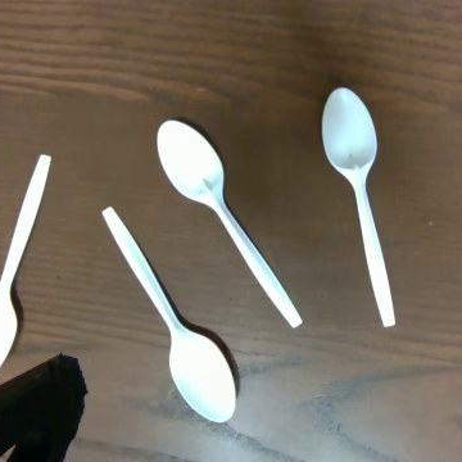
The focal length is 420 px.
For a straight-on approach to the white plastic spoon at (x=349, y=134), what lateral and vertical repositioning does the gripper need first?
right by 5.3 centimetres; up by 0.5 centimetres
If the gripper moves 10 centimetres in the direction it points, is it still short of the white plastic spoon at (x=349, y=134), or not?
yep
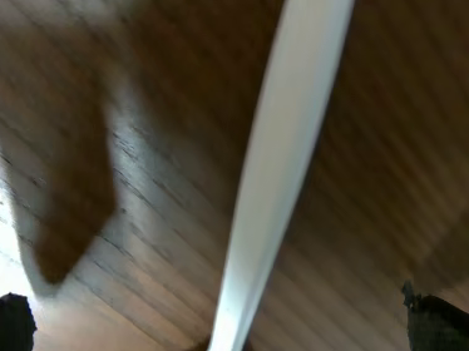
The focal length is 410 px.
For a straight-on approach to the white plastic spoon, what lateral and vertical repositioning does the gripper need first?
right by 1.7 centimetres; up by 6.4 centimetres
